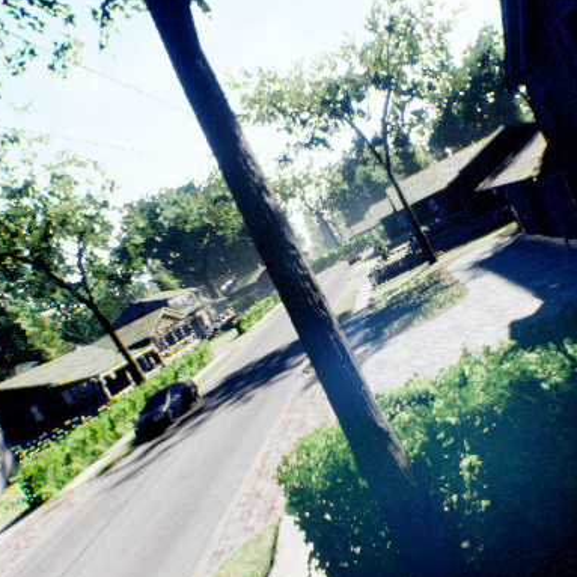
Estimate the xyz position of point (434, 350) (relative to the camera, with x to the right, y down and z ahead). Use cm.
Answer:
(486, 203, 1527)

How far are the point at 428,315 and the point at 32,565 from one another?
15.9 metres

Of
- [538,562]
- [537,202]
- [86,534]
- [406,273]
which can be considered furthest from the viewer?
[406,273]

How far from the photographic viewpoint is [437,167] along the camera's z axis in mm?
42254

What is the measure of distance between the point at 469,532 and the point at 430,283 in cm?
2125

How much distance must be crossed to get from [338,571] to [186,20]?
7.15m

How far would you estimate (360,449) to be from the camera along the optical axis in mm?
5821

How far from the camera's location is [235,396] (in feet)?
80.4

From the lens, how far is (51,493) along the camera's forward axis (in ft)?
78.2

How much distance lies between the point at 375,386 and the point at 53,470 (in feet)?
56.3

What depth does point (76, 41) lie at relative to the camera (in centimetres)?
1197

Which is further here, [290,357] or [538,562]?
[290,357]

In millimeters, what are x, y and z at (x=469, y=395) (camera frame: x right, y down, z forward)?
(2319, 1363, 5856)

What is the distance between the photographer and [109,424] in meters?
29.0

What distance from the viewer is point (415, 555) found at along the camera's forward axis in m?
5.82

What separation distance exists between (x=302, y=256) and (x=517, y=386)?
3.24m

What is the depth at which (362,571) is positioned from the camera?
21.4 feet

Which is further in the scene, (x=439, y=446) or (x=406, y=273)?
(x=406, y=273)

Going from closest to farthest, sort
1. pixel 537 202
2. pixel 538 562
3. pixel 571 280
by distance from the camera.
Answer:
pixel 538 562 → pixel 571 280 → pixel 537 202

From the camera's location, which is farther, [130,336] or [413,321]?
[130,336]

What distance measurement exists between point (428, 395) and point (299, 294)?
2743 mm

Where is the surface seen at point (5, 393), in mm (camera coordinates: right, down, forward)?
(-25387, 9684, 49188)

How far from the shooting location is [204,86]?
590 cm
